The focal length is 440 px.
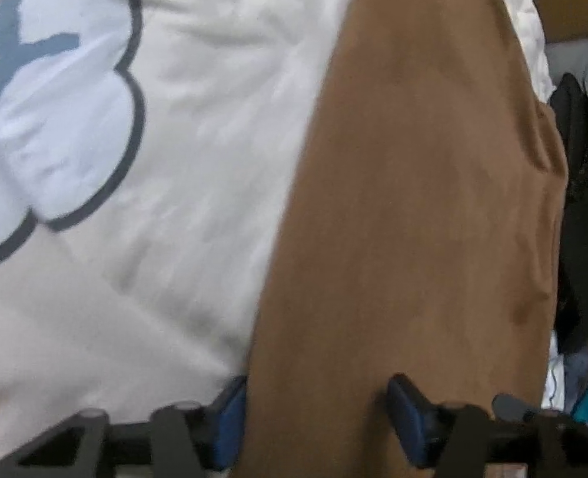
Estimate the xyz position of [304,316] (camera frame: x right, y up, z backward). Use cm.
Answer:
(0.4, -2.7, -15.4)

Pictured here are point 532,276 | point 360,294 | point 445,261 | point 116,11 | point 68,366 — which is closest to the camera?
point 68,366

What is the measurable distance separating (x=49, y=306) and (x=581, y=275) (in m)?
0.467

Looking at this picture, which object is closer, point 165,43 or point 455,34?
point 165,43

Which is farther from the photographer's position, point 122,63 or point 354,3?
point 354,3

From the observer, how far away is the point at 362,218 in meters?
0.174

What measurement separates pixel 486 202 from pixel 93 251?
0.215 meters

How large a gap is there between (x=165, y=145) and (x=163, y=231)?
0.089ft

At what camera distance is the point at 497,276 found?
0.250 meters

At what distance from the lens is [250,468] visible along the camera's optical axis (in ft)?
0.423

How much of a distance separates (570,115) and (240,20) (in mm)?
484

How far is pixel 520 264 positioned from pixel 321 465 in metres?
0.202

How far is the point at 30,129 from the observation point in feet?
0.330

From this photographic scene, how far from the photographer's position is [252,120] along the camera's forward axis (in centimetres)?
15.3

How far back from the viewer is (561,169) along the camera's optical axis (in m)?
0.310

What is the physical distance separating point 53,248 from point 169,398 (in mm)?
53

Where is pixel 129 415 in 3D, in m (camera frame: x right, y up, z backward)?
(-0.046, -0.047, -0.107)

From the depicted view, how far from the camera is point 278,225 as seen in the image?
153 millimetres

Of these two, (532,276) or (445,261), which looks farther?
(532,276)

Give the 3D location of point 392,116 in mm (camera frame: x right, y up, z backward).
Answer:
(44, 56, -190)

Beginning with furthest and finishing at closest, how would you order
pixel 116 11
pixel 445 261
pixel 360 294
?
pixel 445 261
pixel 360 294
pixel 116 11

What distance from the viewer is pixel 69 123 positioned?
0.358 feet

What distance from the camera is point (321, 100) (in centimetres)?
17.1
